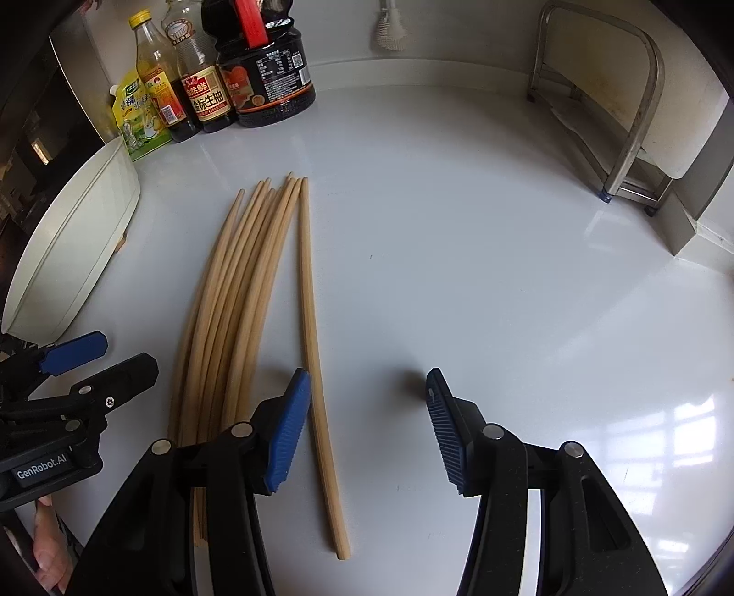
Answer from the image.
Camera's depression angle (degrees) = 61°
